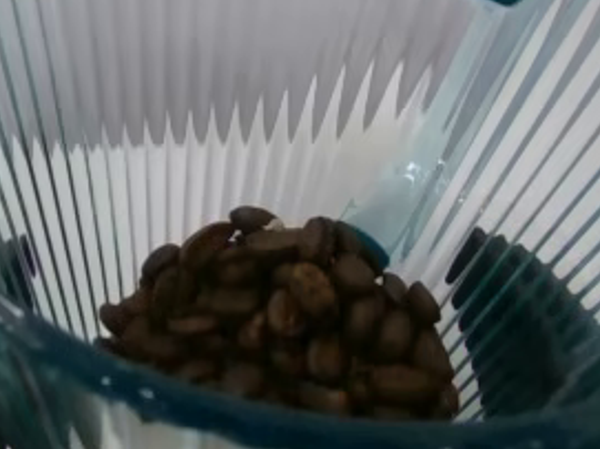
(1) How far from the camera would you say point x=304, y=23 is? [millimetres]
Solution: Around 126mm.
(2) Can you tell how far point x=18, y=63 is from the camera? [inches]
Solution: Around 4.1in.
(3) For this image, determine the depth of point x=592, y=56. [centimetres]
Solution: 10.4cm.
